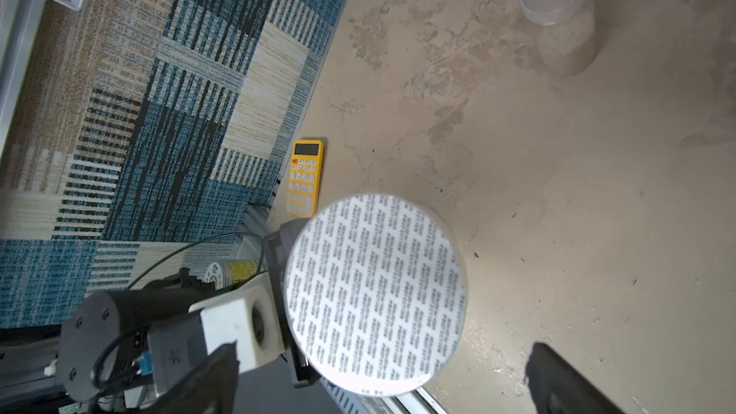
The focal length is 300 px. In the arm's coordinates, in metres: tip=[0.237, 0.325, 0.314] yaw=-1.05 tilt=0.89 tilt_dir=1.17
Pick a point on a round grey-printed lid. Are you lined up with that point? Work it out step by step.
Round grey-printed lid: at (374, 294)
Going straight down, the gripper lands at: (437, 341)
Error right in the image ~ -0.023 m
Error up in the image ~ 0.016 m
Image right, in the arm's axes = (cos(yaw), sin(yaw)) = (cos(-1.05), sin(-1.05)) = (0.498, -0.867)
Image up, in the arm's axes = (-sin(yaw), cos(yaw)) = (0.867, 0.498)
Move = error right * image right + error up * image up = -0.023 * (0.498, -0.867) + 0.016 * (0.867, 0.498) = (0.002, 0.028) m
New position = tip + move = (0.237, 0.325) + (0.002, 0.028) = (0.239, 0.353) m
Distance to move = sqrt(0.002**2 + 0.028**2) = 0.028 m
Lined up (within 0.02 m)? 0.028 >= 0.02, so no
